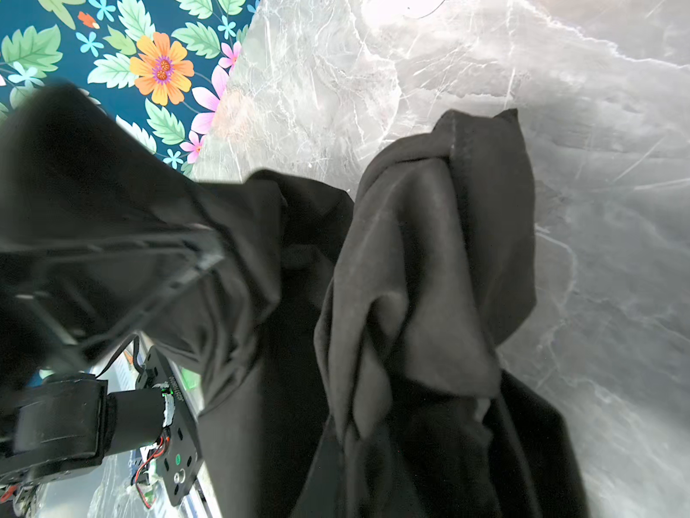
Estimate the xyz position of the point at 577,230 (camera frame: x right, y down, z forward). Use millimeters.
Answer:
(137, -16, 166)

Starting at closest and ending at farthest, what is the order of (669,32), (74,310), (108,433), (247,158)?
(74,310), (669,32), (108,433), (247,158)

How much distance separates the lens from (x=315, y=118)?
1.106 ft

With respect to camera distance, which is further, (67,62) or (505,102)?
(67,62)

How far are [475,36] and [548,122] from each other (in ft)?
0.33

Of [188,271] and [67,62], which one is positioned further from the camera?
[67,62]

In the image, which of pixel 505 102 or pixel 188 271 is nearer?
pixel 188 271

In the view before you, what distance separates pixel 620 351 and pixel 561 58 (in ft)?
0.58

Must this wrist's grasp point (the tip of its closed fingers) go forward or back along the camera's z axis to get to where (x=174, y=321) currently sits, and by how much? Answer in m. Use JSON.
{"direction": "forward", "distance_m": 0.059}

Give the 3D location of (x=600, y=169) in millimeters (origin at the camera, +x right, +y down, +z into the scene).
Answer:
(151, -50, 165)

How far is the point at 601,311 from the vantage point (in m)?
0.15

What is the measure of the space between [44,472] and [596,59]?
531 millimetres

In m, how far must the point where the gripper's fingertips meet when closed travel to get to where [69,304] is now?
0.12

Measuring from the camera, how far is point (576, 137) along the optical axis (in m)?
0.17

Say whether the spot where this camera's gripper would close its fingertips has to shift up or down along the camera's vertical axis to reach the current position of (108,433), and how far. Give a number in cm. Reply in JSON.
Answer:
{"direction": "down", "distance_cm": 12.8}

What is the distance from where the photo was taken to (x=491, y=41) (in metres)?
0.22

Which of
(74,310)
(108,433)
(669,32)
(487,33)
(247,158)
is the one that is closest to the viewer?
(74,310)

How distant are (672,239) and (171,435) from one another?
0.49 m

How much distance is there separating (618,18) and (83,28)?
0.64 m

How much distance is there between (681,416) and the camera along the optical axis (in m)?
0.13

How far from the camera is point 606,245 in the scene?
157 millimetres

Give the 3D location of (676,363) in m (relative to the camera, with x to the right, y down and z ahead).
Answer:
(0.159, 0.047, 0.134)

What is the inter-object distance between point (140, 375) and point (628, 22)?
628mm

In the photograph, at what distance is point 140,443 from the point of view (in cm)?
35.7

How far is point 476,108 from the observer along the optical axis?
218mm

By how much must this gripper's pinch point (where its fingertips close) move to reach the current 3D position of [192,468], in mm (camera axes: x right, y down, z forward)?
(-170, 167, 235)

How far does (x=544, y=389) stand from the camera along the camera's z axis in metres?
0.16
